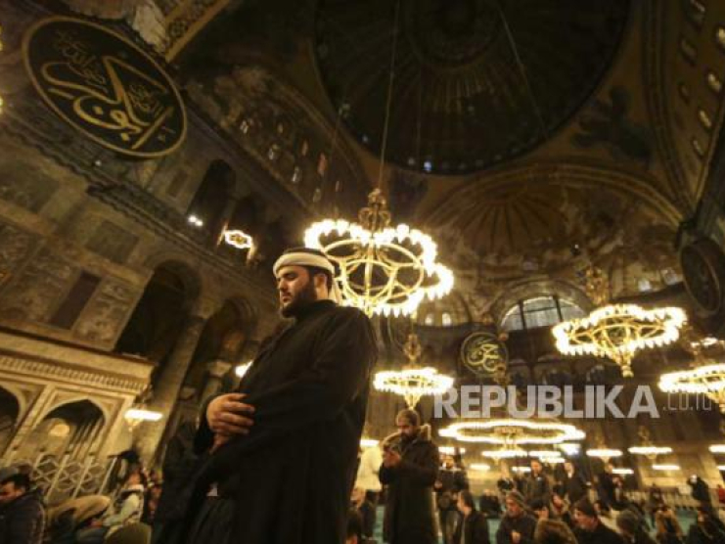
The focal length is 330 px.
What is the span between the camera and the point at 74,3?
708 cm

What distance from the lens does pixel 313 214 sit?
12.3m

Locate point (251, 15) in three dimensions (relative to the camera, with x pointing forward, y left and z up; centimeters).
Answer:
(1023, 333, 784)

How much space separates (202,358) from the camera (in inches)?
486

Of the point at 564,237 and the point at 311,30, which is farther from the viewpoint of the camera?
the point at 564,237

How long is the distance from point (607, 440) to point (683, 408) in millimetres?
3187

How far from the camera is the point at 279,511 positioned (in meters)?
0.94

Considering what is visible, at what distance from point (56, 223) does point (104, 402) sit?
3443 millimetres

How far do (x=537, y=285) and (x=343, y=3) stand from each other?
1533cm

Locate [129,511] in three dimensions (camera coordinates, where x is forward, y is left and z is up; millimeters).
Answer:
(4706, 3183, -3294)

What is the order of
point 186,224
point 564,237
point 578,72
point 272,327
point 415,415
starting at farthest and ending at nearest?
point 564,237
point 578,72
point 272,327
point 186,224
point 415,415

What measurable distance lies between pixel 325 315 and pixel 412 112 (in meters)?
15.6

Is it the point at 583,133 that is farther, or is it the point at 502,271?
the point at 502,271

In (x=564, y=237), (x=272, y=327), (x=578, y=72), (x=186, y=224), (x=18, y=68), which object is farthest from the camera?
(x=564, y=237)

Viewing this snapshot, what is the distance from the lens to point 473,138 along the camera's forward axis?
15466mm

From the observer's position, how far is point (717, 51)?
7260mm

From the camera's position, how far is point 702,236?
9.73 m

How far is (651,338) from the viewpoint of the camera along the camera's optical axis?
7.32 meters

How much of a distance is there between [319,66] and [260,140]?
382 centimetres

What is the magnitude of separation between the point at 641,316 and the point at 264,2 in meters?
13.2

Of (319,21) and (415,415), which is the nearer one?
(415,415)

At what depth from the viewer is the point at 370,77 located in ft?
44.2

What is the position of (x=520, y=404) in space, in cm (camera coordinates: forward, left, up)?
(1305, -647, -541)
